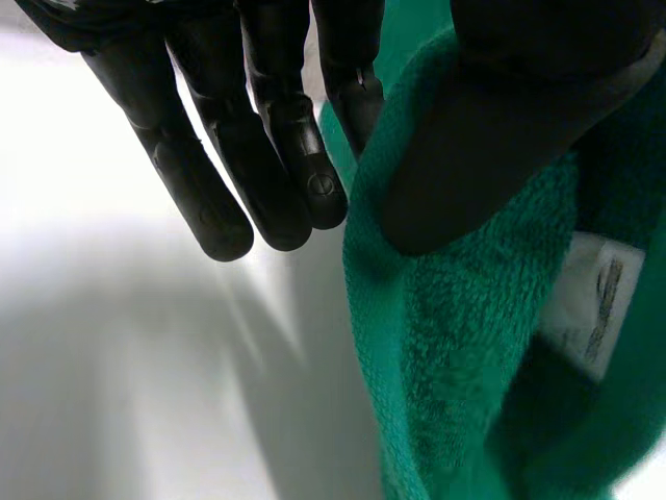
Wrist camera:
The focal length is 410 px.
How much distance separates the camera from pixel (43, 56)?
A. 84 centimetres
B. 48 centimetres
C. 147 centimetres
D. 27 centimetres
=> B
